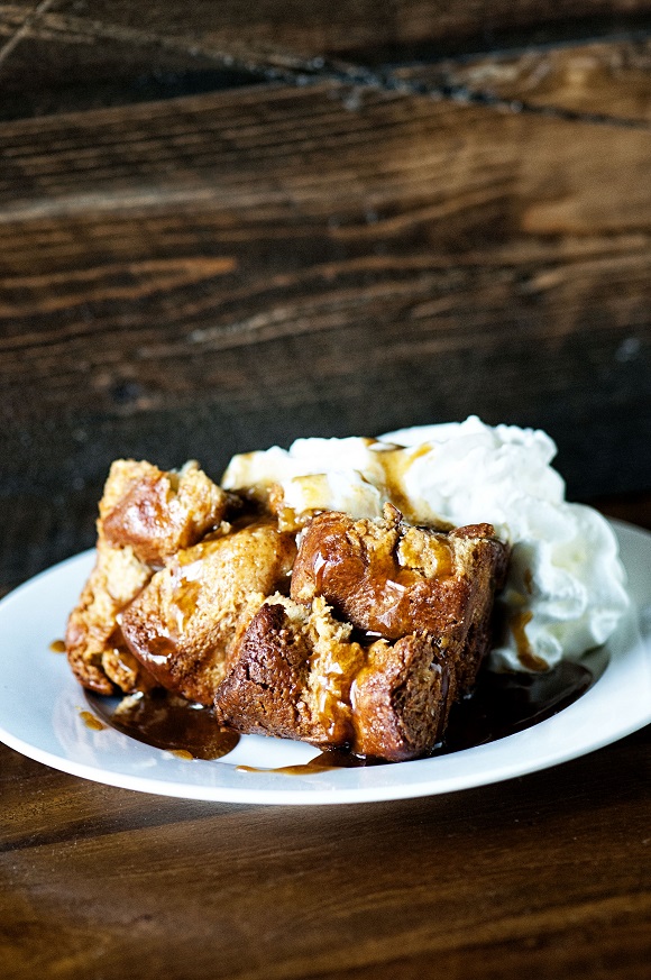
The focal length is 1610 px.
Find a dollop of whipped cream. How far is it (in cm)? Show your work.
Location: (471, 493)
Endpoints: (236, 456), (626, 597)
Size in pixels = √((626 - 236)² + (597 - 456)²) = 415 px
Real size ≈ 13.0 cm
Depth = focal length · real size / size in pixels = 1610 · 13.0 / 415 = 50.4 cm
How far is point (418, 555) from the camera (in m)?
0.461
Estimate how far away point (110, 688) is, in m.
0.497
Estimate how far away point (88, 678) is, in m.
0.497
